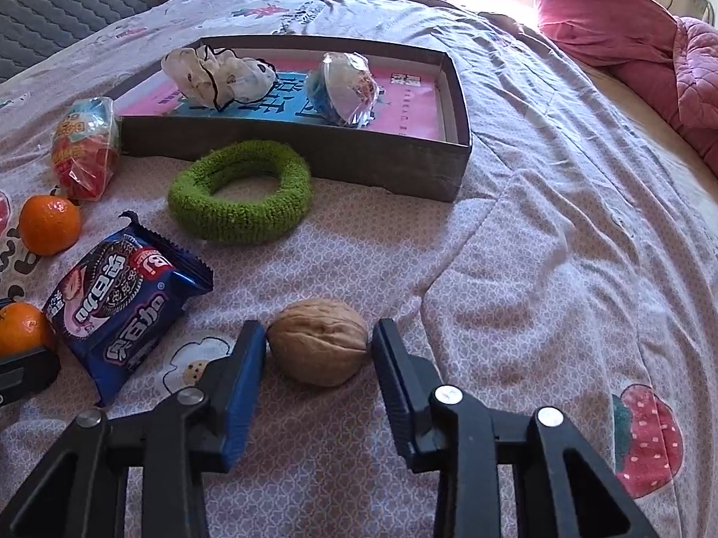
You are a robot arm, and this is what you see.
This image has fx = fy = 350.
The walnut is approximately 0.033 m in width.
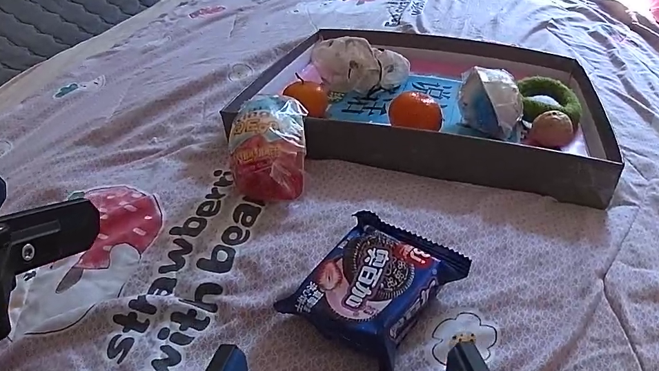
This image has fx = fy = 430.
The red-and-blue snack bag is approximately 0.049 m in width.
